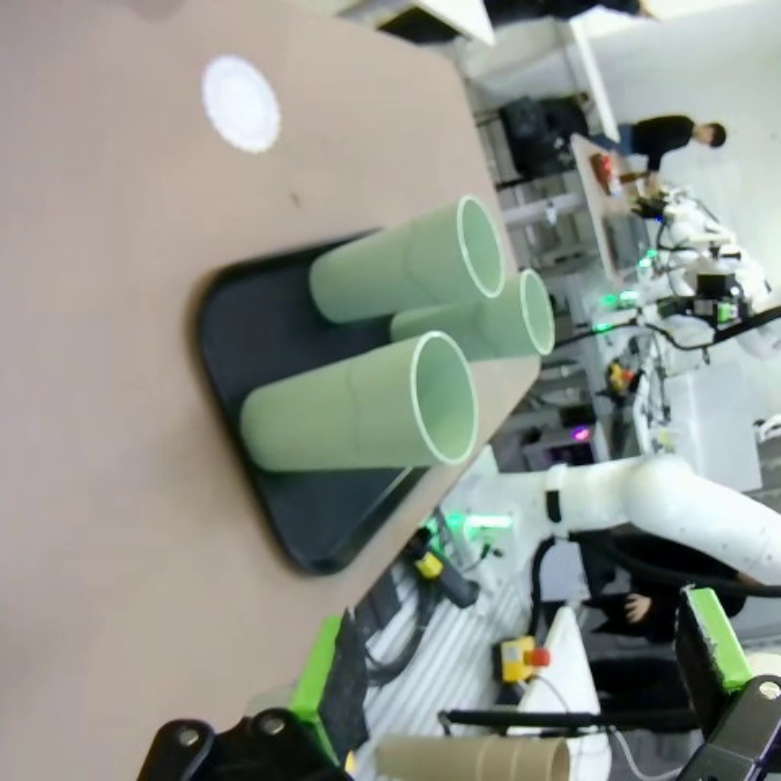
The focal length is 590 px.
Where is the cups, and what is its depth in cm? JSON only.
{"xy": [363, 415], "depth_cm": 36.0}
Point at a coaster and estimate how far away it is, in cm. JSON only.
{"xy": [239, 104], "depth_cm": 45.2}
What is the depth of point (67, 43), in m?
0.285
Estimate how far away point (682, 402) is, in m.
2.444
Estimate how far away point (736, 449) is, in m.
2.262
